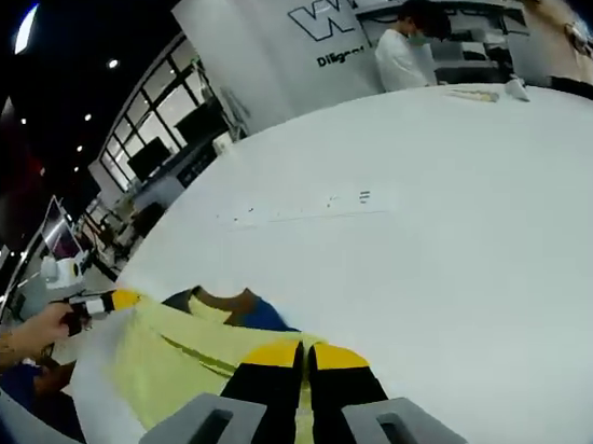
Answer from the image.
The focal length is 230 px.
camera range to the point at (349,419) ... 4 cm
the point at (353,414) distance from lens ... 5 cm
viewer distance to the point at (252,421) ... 4 cm
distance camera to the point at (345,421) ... 4 cm
